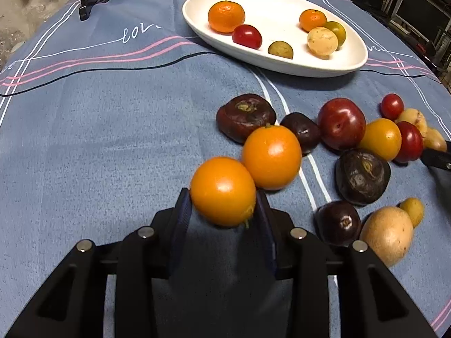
**quick one: in the image, would the large orange fruit at column 221, row 184 go down or up to get to the white plate at column 271, row 11? Return JSON.**
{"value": "up"}

**Is the white plate at column 271, row 11 farther from the camera than the large orange fruit at column 221, row 184? Answer farther if so, closer if not. Return JSON.**
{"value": "farther"}

**Is the large orange fruit at column 221, row 184 thinner than 20 millimeters in width? Return JSON.**
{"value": false}

**which direction in depth does the small red tomato at column 244, row 34 travel to get to the large orange fruit at column 221, row 184: farther from the camera or closer to it? Return JSON.**
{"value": "closer"}

**To be placed on the small red tomato at column 244, row 34, does the large orange fruit at column 221, row 184 have to go down or up in the frame? Return JSON.**
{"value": "up"}

